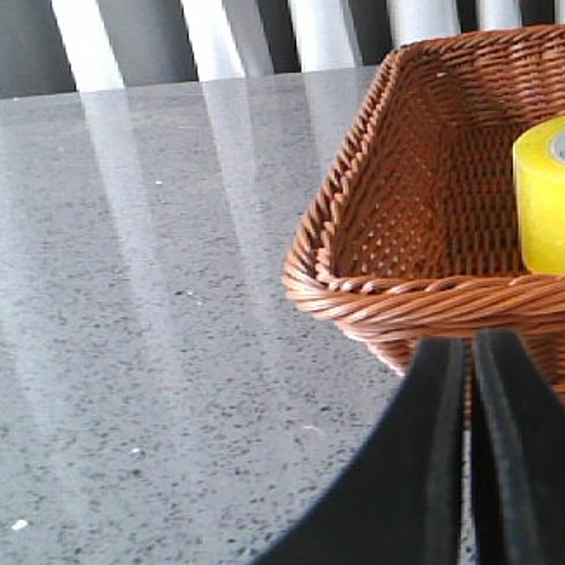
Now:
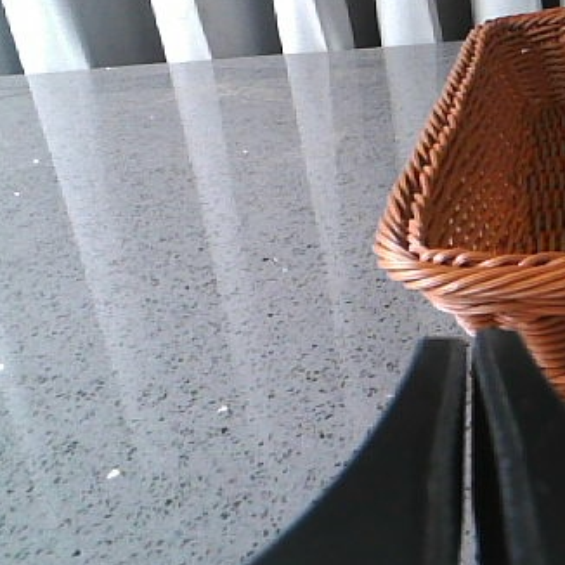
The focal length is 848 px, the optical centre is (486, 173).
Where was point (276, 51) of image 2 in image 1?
[191, 78]
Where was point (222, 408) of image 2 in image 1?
[134, 449]
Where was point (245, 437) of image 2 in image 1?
[158, 478]
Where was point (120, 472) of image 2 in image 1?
[27, 522]
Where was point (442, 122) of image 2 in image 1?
[355, 148]
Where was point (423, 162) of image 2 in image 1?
[334, 189]
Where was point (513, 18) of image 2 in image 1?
[429, 42]
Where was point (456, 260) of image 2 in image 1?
[364, 288]
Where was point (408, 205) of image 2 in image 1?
[318, 234]
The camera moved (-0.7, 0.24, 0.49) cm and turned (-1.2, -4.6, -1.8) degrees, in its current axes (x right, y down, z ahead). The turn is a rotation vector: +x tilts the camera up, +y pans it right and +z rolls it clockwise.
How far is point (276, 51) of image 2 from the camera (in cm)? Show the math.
Same point in image 1: (191, 78)
Lens distortion: small
With the camera's turn undone = (191, 78) rotated by (1.2, 4.6, 1.8) degrees = (268, 54)
Parallax in x = 268 - 276 = -8 px, too small to triangulate
Depth ≈ 82.4 cm
